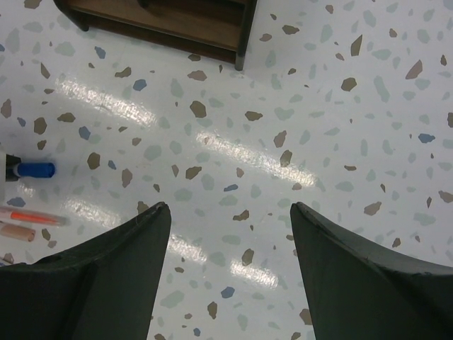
The orange highlighter is on the left or the right of the end effector? -> Left.
How far to go forward till I'm level with the orange highlighter? Round it. -> Around 3 inches.
